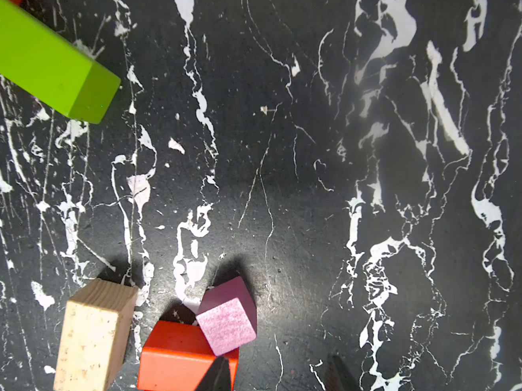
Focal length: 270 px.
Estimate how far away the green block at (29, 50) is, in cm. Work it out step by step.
Real size ~ 3.0 cm
Edge pixels: (10, 80), (46, 26)
Size in pixels = sqrt((46 - 10)**2 + (80 - 26)**2) = 65 px
Depth = focal length * real size / size in pixels = 270 * 3.0 / 65 = 12.5 cm
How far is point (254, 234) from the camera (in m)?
0.19
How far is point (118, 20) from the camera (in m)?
0.15
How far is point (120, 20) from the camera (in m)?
0.15
